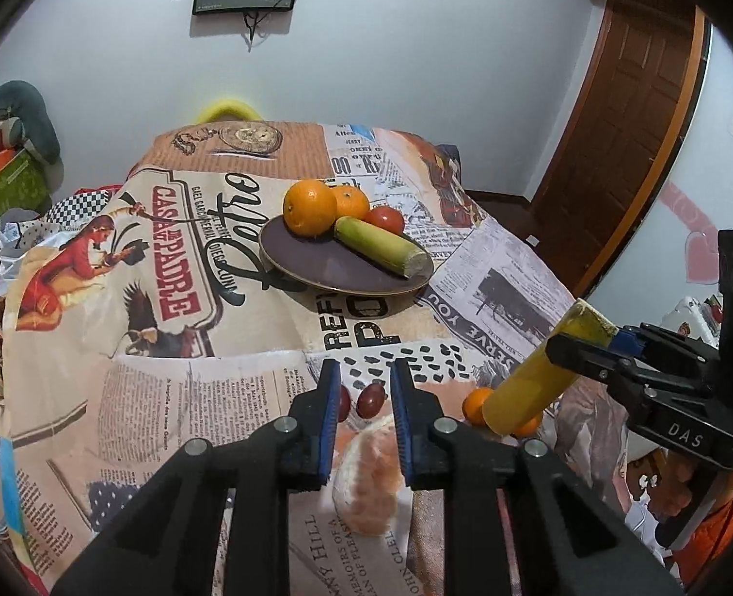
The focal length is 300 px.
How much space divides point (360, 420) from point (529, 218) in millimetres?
2213

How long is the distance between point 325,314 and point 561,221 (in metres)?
2.11

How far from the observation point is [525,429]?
218mm

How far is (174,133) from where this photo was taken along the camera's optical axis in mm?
428

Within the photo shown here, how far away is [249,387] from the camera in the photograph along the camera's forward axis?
0.676ft

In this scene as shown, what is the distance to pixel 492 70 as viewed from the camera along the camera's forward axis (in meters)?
1.16

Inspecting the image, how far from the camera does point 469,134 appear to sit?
1.48m

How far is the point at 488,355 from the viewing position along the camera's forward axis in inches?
11.37

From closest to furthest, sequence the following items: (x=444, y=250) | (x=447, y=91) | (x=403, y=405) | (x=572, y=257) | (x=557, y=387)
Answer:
(x=403, y=405)
(x=557, y=387)
(x=444, y=250)
(x=447, y=91)
(x=572, y=257)

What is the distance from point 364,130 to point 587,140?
5.884 ft

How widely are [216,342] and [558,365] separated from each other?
0.25 meters

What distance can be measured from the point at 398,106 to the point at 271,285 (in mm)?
1357

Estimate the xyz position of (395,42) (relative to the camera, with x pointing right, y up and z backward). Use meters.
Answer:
(0.127, 1.136, -0.962)

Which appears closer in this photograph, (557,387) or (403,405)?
(403,405)

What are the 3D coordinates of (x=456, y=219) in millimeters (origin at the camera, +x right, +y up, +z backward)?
(146, 127, -455)

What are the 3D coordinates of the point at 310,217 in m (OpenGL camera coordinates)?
(-0.061, 0.088, -0.315)

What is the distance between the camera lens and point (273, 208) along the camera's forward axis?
392mm

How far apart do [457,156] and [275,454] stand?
1569 millimetres

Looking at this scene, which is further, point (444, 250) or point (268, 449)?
point (444, 250)

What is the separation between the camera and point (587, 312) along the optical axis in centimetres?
13.3

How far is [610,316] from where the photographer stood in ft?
3.33

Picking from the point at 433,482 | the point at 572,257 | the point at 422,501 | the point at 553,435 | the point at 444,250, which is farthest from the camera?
the point at 572,257

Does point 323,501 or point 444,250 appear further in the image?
point 444,250
